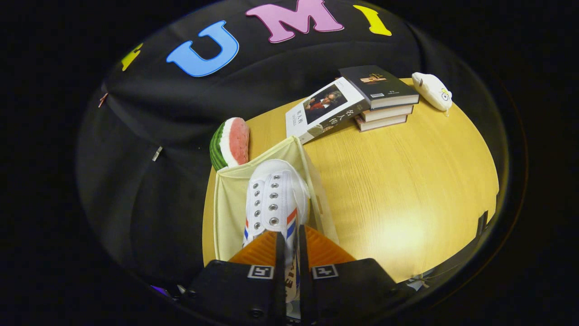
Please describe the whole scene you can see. Through a round fisheye view, my gripper reaches over a light wooden table, with a white striped shoe at its jaws and a pale, open-topped container around it. Further back are a watermelon-slice object, several books and a small white object. Behind the table is black fabric with large colourful letters on it, including U, M and I.
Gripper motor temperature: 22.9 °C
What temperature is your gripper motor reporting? 22.9 °C
whats closer to the camera point (310, 193) or point (231, 194) point (310, 193)
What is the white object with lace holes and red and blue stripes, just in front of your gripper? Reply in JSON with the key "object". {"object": "shoe"}
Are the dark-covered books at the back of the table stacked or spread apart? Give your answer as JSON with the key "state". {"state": "stacked"}
How much depth separates the wooden worktop at (398, 180) from the watermelon-slice toy at (230, 144)? Give it in millimetres. about 165 mm
What's the depth of point (225, 88) in this frame? Give it in millimetres. about 578 mm
